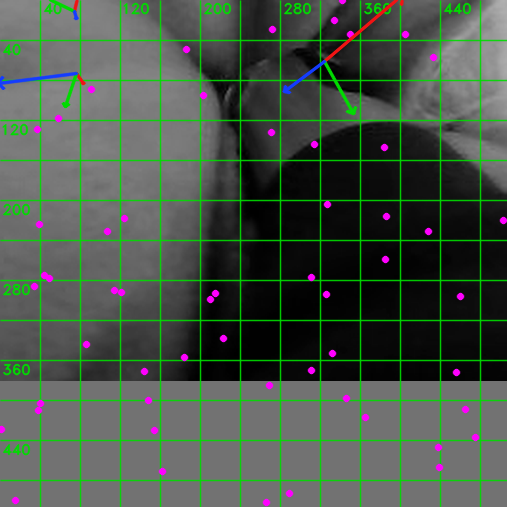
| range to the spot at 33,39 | 5.9 cm |
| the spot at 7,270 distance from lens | 5.4 cm |
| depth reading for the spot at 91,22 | 6.5 cm |
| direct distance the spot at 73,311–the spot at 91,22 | 3.3 cm |
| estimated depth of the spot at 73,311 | 5.7 cm |
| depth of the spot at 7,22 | 5.8 cm |
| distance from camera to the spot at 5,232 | 5.4 cm |
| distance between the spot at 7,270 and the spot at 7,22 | 2.6 cm |
